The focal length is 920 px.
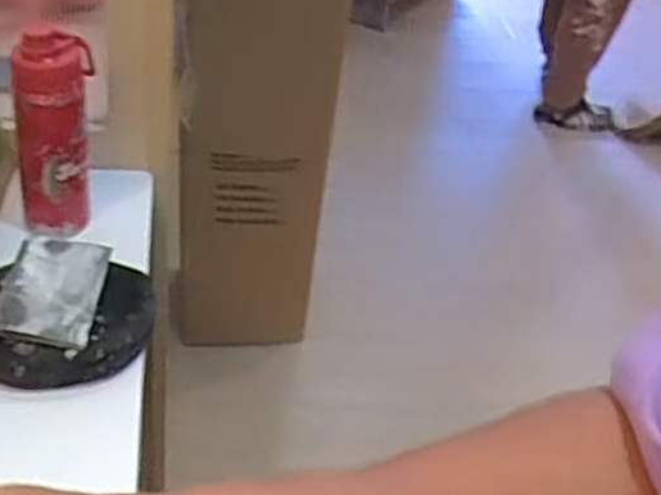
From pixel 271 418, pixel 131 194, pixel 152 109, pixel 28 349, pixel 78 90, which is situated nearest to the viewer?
pixel 28 349

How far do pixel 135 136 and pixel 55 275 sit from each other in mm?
633

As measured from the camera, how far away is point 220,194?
5.285 ft

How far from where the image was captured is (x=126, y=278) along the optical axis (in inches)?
32.99

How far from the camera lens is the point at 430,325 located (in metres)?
2.043

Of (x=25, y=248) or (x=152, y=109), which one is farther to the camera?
(x=152, y=109)

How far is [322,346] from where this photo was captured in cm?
190.4

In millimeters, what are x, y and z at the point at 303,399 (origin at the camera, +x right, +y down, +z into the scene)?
(-54, 298, 1806)

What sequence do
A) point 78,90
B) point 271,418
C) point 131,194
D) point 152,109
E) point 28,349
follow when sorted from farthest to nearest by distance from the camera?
point 271,418 → point 152,109 → point 131,194 → point 78,90 → point 28,349

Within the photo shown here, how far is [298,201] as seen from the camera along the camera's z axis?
1.671 m

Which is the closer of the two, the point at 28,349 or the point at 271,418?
the point at 28,349

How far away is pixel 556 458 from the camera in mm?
359

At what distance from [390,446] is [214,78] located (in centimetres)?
78.6

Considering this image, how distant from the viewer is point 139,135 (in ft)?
4.629

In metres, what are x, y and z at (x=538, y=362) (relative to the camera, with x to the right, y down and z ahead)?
(0.440, 0.247, 2.031)

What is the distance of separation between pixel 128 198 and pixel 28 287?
26.1 centimetres

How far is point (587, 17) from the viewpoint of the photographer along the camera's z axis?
230.0 centimetres

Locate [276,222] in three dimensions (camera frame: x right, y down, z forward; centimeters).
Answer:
(-10.0, -4.5, 169.7)

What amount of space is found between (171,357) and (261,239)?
310 millimetres

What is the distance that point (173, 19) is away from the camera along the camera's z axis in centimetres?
129.5

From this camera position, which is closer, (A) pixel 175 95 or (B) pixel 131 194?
(B) pixel 131 194

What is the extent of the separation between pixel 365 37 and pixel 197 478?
1.414 m
